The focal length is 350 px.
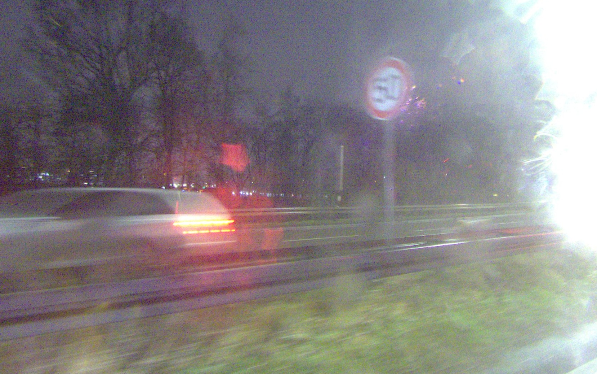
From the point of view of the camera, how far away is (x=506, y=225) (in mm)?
7075

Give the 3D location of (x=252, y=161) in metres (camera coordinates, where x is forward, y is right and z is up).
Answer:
(18.77, -2.47, 1.29)

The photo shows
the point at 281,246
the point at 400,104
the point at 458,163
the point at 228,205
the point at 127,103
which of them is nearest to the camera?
the point at 400,104

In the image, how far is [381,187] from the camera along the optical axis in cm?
3001

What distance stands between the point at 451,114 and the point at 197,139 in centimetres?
2378

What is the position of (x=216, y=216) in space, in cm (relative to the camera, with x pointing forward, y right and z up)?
(622, -144, -49)

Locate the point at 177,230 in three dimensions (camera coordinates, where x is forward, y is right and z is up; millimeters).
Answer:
(5812, -1985, -691)

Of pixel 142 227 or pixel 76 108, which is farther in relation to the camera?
pixel 76 108

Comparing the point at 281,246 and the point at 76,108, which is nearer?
the point at 281,246

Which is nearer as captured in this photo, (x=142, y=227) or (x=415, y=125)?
(x=415, y=125)

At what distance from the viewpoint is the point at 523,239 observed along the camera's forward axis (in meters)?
5.88

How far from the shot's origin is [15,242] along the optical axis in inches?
183

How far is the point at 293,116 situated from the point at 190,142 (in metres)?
27.5

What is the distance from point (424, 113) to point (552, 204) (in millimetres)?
36574

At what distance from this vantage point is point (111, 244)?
17.2ft

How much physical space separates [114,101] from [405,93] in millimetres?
27891

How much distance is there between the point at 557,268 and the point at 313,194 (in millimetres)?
12378

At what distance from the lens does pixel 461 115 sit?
3366cm

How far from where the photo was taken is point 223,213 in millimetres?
6259

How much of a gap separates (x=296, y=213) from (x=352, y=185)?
5535 mm

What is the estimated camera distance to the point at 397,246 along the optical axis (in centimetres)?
521

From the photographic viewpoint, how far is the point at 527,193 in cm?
3765

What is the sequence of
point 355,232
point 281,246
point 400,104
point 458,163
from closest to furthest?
point 400,104
point 281,246
point 355,232
point 458,163
